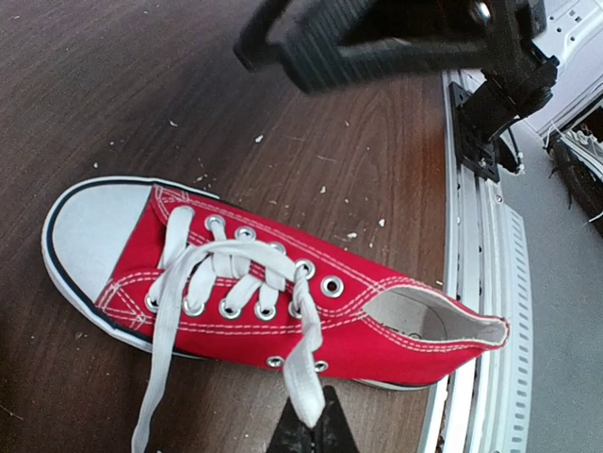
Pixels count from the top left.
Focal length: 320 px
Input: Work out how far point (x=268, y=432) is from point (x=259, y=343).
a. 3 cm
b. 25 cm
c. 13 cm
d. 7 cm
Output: d
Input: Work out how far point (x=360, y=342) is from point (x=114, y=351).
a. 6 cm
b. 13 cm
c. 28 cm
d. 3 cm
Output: b
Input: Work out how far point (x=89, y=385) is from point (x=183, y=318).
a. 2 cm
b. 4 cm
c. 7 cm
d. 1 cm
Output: c
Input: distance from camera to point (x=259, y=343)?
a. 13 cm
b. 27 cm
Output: a
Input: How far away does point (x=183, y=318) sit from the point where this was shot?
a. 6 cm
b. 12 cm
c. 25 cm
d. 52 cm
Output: b
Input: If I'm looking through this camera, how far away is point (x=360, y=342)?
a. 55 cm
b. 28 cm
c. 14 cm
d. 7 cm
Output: c
